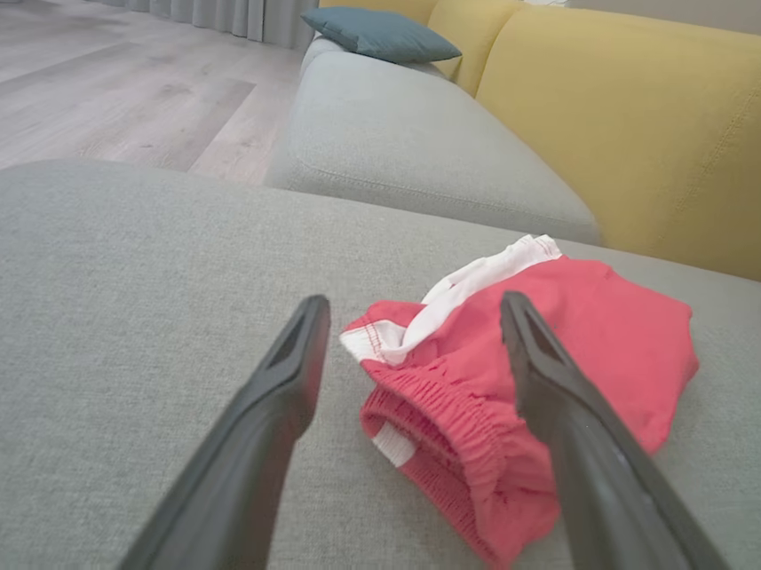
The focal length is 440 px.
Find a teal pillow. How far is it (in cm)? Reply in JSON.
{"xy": [374, 34], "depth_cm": 157.4}
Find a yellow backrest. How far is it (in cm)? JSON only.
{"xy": [698, 124], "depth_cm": 64.9}
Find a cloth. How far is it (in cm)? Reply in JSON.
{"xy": [441, 422], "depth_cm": 16.2}
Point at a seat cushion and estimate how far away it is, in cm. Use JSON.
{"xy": [70, 302], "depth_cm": 24.2}
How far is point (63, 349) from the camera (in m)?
0.215
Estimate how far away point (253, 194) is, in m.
0.425
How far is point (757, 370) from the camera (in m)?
0.360
